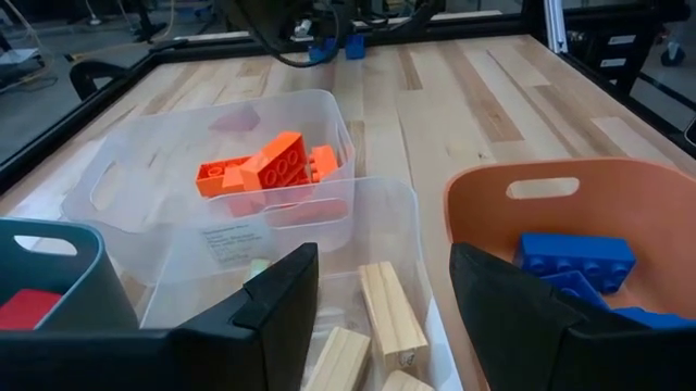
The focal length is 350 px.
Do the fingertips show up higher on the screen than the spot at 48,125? No.
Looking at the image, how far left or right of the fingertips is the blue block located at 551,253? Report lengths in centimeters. 11.6 centimeters right, roughly.
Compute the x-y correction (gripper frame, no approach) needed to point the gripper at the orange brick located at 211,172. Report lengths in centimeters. Move 14.8 centimeters left and 3.7 centimeters down.
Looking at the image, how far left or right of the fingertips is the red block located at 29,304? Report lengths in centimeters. 21.9 centimeters left, roughly.
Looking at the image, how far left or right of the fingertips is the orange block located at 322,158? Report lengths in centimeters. 3.7 centimeters left, roughly.
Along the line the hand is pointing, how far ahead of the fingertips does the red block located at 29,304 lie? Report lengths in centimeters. Approximately 9.1 centimeters.
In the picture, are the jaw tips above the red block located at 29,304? Yes.
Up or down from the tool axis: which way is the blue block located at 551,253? The gripper should go down.
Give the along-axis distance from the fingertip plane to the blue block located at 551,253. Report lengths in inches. About 3.9 inches along the axis.
